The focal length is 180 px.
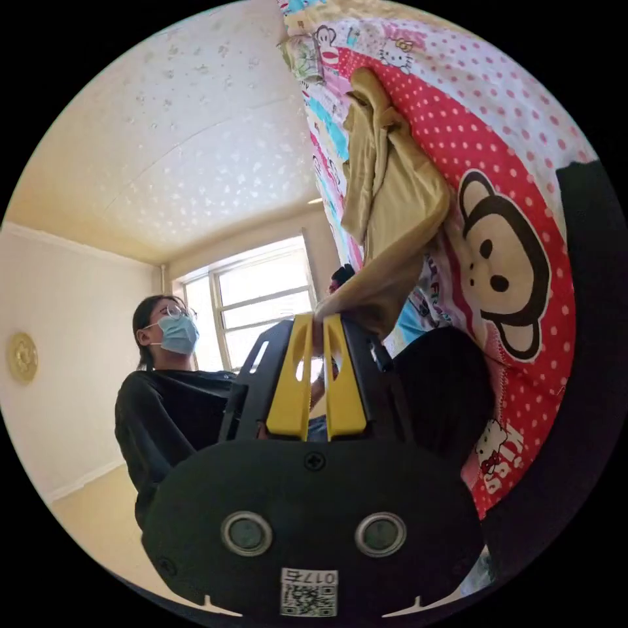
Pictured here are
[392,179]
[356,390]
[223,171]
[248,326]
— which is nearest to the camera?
[356,390]

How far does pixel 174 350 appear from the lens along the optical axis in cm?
49.9

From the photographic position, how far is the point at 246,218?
1.90 m

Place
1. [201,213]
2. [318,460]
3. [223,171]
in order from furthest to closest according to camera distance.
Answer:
[201,213]
[223,171]
[318,460]

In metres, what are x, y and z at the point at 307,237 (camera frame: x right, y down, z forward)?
(-0.072, -0.984, 2.014)

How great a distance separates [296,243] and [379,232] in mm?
1897

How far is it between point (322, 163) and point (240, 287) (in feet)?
6.17

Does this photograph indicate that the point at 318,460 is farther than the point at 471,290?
No

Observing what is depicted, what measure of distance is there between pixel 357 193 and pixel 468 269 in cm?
42.0

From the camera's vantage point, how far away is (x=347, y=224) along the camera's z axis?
57.5cm

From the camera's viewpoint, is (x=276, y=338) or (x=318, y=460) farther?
(x=276, y=338)

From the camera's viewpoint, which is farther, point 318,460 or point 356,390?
point 356,390

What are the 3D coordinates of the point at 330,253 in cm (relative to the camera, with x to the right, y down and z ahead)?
(19.0, -76.1, 197.3)

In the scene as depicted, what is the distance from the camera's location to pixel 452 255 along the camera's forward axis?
209mm

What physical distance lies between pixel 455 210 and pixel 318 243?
1975mm

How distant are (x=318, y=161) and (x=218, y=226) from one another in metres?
1.42

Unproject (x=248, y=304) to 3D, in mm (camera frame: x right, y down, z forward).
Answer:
(-877, -220, 2356)

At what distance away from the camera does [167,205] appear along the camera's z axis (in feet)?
3.93

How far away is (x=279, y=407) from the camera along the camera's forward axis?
6.6 cm

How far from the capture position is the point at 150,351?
468mm

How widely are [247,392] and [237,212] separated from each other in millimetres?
2236

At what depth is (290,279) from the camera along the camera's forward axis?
2318 millimetres

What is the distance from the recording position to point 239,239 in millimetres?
2106
